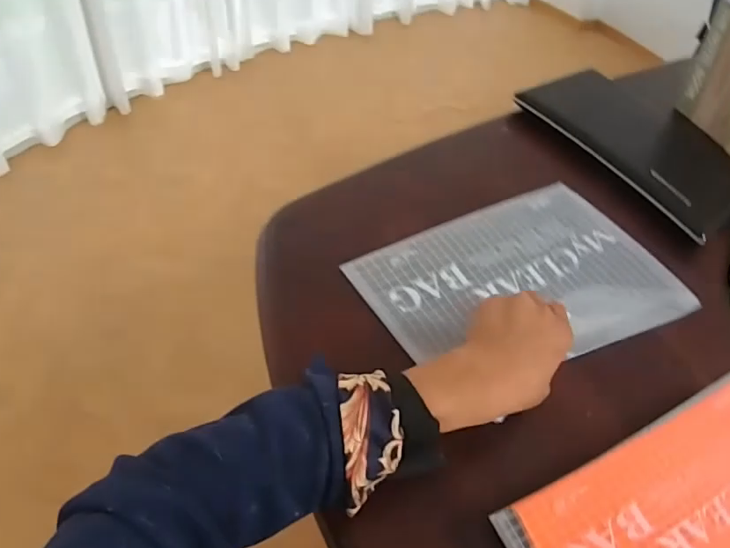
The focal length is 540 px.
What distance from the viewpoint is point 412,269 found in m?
0.539

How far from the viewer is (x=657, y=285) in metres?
0.534

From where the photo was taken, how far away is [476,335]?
388 mm

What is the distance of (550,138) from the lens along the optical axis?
2.373 ft

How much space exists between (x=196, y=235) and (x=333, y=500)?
4.992 feet

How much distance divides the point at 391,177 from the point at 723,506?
502 mm

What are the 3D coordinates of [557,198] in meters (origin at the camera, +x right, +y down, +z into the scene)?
(0.232, -0.097, 0.628)

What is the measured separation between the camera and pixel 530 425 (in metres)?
0.437

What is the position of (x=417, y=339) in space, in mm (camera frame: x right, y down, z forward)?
(47, 57, 479)

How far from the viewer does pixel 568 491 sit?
36.7cm

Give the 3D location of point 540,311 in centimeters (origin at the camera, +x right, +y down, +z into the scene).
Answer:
(13.9, 2.6, 41.3)

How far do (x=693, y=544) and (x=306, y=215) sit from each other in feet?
1.619

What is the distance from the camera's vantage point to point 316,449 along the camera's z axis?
318 millimetres

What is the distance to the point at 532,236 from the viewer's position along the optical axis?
584 millimetres

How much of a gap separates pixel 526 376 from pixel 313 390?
0.165 m

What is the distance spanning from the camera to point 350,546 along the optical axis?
0.376 metres
